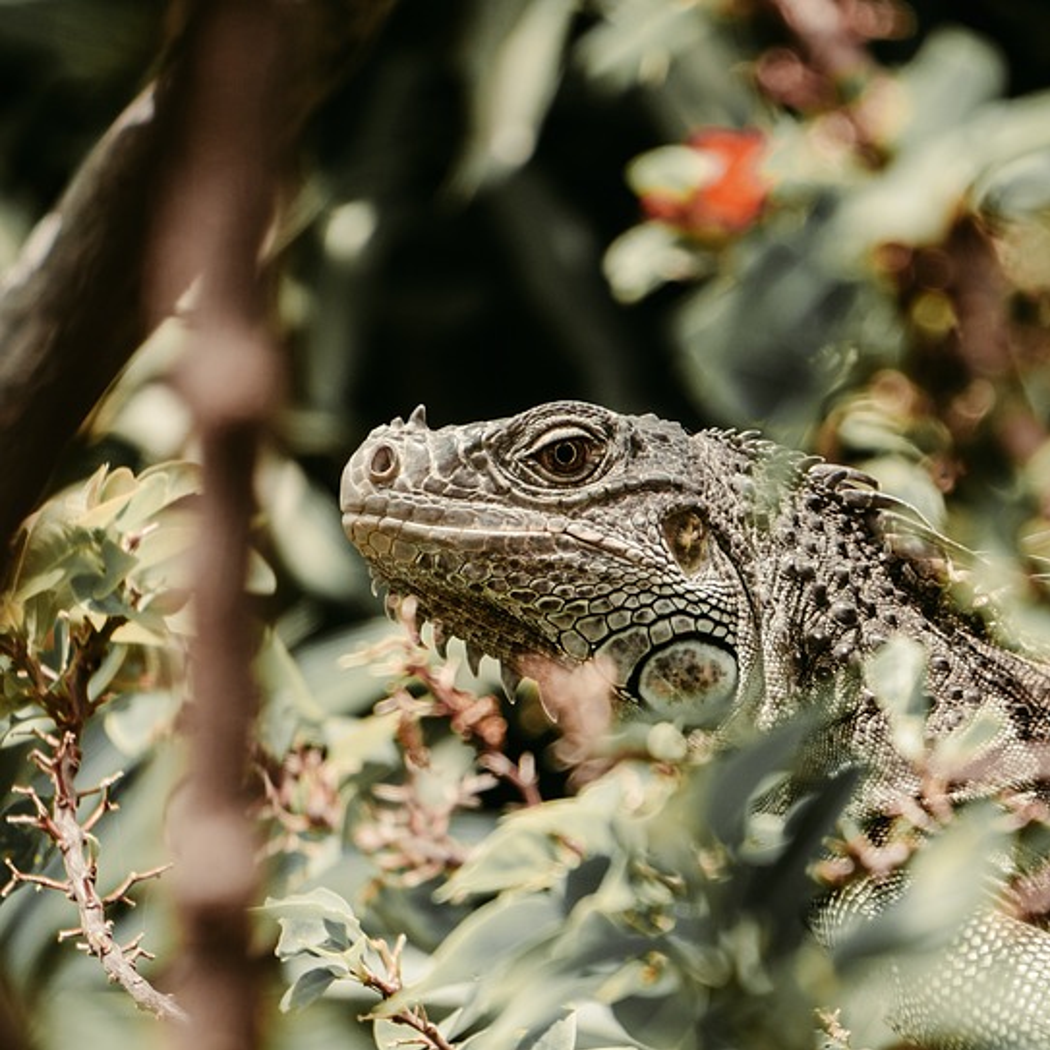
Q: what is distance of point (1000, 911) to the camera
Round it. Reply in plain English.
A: Point (1000, 911) has a depth from the camera of 46 cm.
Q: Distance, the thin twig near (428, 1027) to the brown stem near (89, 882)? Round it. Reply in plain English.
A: The straight-line distance between the thin twig near (428, 1027) and the brown stem near (89, 882) is 6 cm.
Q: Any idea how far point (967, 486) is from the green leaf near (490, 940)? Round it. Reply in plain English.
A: The distance of point (967, 486) from the green leaf near (490, 940) is about 17 cm.
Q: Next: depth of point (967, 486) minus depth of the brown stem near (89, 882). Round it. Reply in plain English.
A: In this image, point (967, 486) is behind the brown stem near (89, 882) by roughly 10 cm.
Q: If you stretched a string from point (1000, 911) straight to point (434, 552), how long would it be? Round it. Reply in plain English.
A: Going straight from point (1000, 911) to point (434, 552) covers 14 cm.
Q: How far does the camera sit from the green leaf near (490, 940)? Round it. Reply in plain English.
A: The distance between the lens and the green leaf near (490, 940) is 44 cm.
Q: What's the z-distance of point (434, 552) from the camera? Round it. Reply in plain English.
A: The z-distance from the camera to point (434, 552) is 51 cm.
